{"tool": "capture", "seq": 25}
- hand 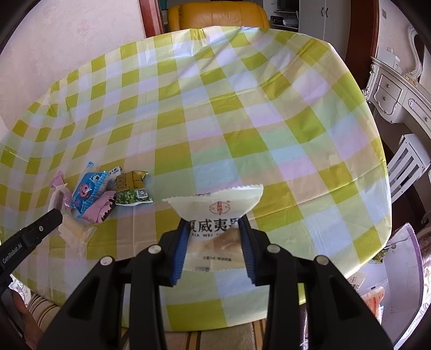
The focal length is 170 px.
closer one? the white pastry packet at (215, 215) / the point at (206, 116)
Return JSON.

{"estimate": "white pastry packet at (215, 215)"}

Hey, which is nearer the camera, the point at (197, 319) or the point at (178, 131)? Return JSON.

{"estimate": "point at (197, 319)"}

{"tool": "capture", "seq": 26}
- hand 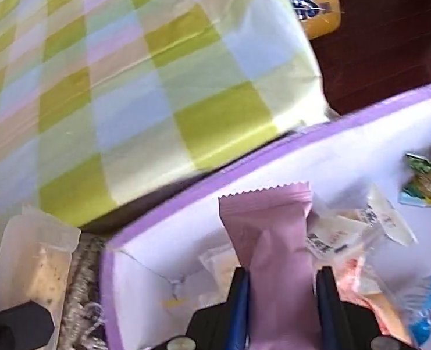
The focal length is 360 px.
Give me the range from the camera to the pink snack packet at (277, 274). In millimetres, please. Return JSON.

{"estimate_mm": 111}

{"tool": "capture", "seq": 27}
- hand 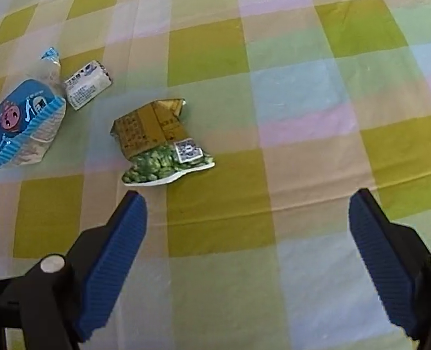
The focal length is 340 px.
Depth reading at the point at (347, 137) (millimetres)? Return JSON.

{"estimate_mm": 179}

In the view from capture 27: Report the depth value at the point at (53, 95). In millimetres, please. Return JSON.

{"estimate_mm": 184}

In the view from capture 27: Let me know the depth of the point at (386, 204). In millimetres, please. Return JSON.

{"estimate_mm": 160}

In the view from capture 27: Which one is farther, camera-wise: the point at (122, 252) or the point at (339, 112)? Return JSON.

{"estimate": "point at (339, 112)"}

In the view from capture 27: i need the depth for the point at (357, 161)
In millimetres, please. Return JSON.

{"estimate_mm": 172}

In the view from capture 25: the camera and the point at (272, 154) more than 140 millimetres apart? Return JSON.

{"estimate": true}

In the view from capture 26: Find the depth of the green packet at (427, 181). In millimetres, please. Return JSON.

{"estimate_mm": 280}

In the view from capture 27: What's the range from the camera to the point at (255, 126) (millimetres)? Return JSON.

{"estimate_mm": 195}

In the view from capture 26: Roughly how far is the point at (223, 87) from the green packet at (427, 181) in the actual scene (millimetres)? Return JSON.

{"estimate_mm": 198}

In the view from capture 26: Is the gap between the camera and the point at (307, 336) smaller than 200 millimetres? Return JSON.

{"estimate": true}

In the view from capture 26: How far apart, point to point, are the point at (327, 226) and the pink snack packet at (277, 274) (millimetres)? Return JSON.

{"estimate_mm": 193}

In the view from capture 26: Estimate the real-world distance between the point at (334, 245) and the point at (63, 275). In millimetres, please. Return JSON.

{"estimate_mm": 210}

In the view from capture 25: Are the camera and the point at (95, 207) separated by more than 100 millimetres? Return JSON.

{"estimate": true}

